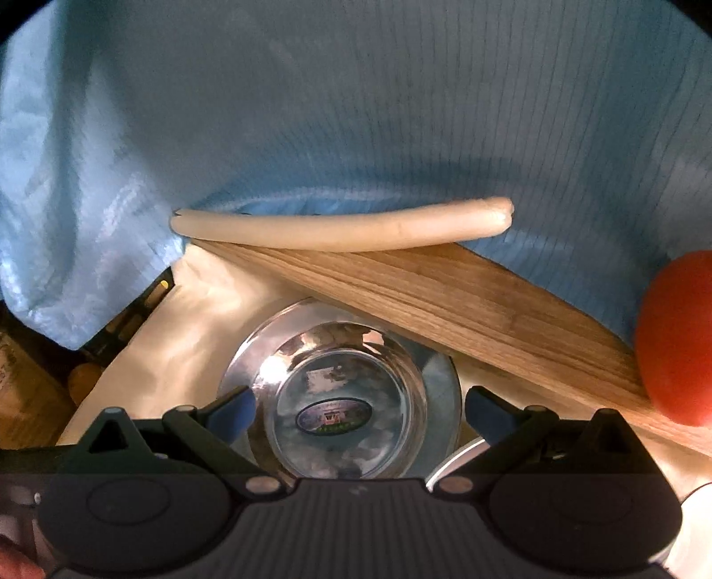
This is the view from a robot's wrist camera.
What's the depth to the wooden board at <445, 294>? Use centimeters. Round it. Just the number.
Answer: 16
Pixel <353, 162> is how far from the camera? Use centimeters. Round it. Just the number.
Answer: 18
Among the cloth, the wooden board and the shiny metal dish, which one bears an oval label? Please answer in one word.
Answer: Dish
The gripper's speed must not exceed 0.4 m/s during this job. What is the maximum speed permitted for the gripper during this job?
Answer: The maximum permitted gripper speed is 0.4 m/s.
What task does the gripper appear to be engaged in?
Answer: Handling items on a work surface
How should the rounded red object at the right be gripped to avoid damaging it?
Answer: Gently, without squeezing hard
